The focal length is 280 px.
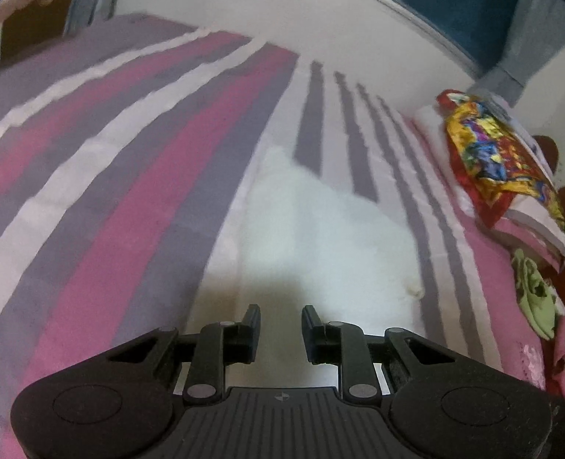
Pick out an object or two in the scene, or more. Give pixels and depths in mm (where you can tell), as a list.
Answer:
- white folded garment (330,230): 263 mm
- striped bedsheet (127,197): 240 mm
- green garment (532,296)

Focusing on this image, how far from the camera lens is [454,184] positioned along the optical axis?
0.655 metres

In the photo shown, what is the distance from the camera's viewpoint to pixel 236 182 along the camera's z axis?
1.034 feet

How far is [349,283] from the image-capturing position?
0.235 metres

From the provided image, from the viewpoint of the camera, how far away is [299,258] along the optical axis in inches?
9.35

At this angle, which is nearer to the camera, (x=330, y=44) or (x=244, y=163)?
(x=244, y=163)

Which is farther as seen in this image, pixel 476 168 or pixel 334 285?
pixel 476 168

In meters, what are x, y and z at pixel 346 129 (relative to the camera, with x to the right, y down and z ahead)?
(0.144, -0.229, 0.587)

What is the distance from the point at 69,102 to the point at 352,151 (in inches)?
20.32

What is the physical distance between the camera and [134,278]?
19.3 centimetres

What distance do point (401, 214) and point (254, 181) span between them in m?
0.254

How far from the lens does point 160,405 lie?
0.049 metres

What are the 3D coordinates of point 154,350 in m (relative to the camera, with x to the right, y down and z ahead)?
(-0.040, 0.037, 0.073)

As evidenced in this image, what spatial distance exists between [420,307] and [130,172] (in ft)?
1.228

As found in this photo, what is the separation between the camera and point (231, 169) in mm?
327

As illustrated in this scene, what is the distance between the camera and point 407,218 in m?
0.431

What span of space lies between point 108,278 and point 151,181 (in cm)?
12.1

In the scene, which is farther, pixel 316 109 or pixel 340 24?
pixel 340 24
